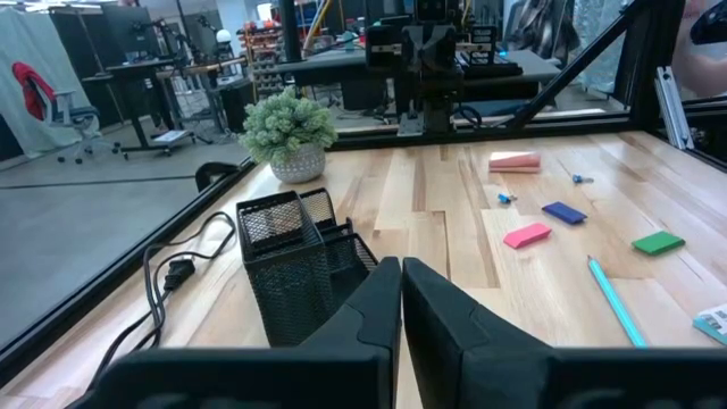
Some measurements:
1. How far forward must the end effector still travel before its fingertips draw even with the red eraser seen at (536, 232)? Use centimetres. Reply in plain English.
The approach-axis offset between the TCP and the red eraser seen at (536, 232) is 27.9 centimetres.
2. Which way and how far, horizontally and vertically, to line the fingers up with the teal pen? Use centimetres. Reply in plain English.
The end effector points straight at the teal pen after shifting 19.4 centimetres right and 12.7 centimetres down.
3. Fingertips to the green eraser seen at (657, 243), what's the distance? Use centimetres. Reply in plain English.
Distance from the claw tips to the green eraser seen at (657, 243) is estimated at 38.3 centimetres.
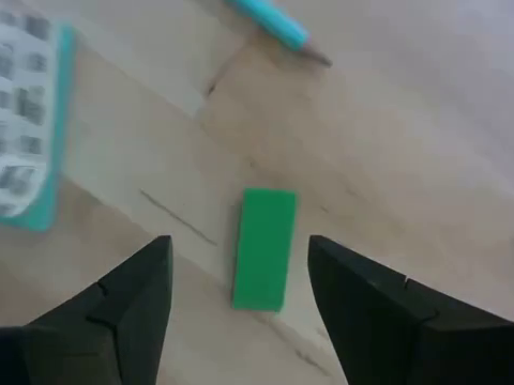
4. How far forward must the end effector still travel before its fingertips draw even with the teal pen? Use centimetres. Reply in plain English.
The approach-axis offset between the TCP and the teal pen is 3.5 centimetres.
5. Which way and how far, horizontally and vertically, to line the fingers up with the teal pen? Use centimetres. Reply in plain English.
The end effector points straight at the teal pen after shifting 1.4 centimetres right and 6.5 centimetres up.
